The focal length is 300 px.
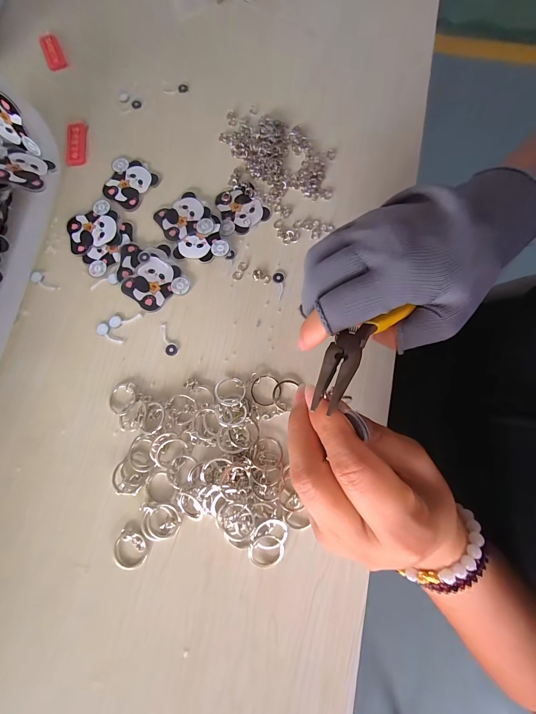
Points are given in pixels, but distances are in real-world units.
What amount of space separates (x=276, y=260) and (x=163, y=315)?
10.9 cm

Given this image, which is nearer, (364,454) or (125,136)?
(364,454)

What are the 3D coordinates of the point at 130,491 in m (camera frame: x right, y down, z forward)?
(-0.103, 0.101, 0.225)

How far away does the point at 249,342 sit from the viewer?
249 millimetres

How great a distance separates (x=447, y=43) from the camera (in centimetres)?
119.1

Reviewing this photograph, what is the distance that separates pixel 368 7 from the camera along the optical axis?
13.19 inches

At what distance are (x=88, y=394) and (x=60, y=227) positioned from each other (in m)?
0.158

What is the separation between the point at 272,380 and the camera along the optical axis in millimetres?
240

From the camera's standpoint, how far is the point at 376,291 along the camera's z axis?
153mm

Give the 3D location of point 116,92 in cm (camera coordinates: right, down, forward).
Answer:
(-15.5, -27.0, 29.8)

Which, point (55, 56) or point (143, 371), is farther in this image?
point (55, 56)

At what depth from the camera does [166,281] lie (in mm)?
258

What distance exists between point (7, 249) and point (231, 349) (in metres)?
0.213

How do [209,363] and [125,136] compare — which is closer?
[209,363]

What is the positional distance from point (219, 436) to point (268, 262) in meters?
0.153

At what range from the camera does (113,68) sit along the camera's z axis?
312 millimetres

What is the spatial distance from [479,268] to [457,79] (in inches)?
63.05

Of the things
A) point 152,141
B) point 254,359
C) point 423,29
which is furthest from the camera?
point 423,29

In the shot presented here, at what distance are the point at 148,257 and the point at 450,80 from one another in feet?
5.242

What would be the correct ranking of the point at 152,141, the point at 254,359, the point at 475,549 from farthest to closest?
the point at 152,141 > the point at 254,359 > the point at 475,549

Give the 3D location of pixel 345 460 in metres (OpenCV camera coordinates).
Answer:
(0.033, 0.044, 0.127)

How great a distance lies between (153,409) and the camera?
0.777 feet

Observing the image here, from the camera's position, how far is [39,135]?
26.1 cm
